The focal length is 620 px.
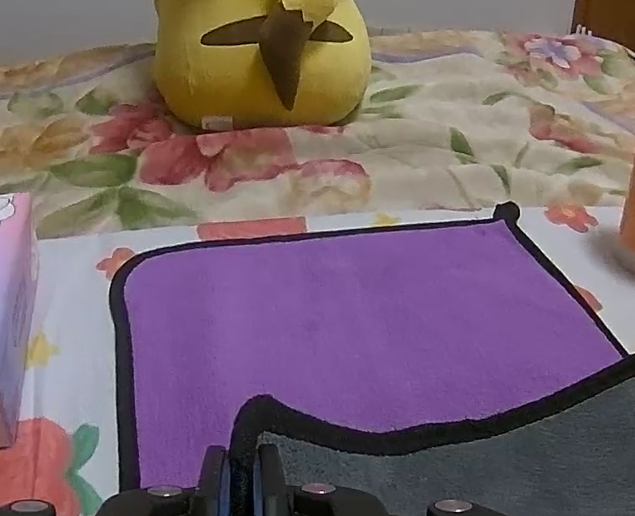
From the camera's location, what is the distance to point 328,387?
0.30m

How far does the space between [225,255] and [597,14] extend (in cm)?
178.9

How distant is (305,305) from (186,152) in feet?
0.85

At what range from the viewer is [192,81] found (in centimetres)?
58.9

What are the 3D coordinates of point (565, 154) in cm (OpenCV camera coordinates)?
(28.0, -12.0, 65.4)

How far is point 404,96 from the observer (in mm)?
749

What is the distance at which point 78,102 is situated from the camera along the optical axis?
2.234ft

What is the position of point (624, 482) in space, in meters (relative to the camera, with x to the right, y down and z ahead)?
(0.123, 0.083, 0.210)

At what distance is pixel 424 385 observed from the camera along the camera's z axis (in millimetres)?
309

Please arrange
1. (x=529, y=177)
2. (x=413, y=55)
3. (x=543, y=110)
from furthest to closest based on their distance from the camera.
1. (x=413, y=55)
2. (x=543, y=110)
3. (x=529, y=177)

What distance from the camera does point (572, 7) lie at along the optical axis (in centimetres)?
179.8

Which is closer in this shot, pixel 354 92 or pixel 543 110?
pixel 354 92

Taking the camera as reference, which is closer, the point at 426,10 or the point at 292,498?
the point at 292,498

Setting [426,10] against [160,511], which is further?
[426,10]

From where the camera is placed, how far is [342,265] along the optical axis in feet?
1.29

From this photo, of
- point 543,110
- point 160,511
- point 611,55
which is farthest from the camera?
point 611,55

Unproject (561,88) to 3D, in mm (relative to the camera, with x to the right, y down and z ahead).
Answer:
(376, -263, 876)

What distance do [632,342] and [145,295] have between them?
306 millimetres

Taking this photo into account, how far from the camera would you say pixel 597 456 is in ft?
0.70

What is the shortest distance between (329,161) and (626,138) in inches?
17.17

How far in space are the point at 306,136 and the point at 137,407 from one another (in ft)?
1.28

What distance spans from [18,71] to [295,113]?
0.44 metres

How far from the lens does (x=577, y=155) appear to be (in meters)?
0.66
